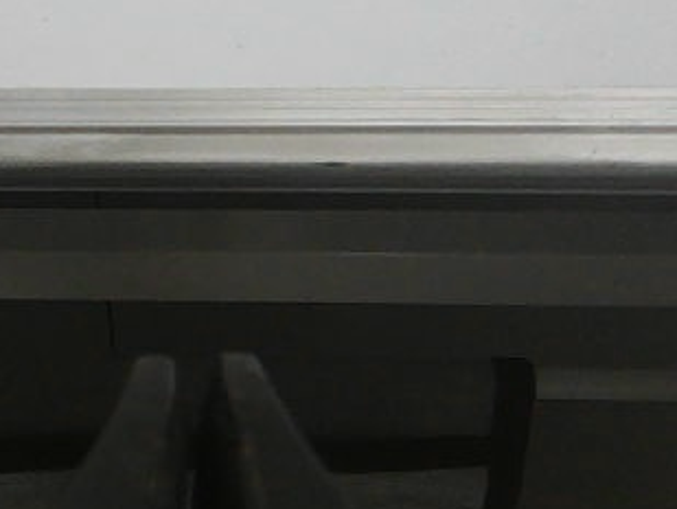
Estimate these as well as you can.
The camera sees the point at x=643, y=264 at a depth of 26.2 centimetres.
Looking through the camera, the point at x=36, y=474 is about 37.2 centimetres away.
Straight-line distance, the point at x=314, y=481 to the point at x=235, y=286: 17.3 centimetres.
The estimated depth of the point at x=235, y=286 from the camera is 26.2 centimetres.
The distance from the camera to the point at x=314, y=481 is 9.0 centimetres.
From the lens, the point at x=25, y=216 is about 23.9 centimetres away.
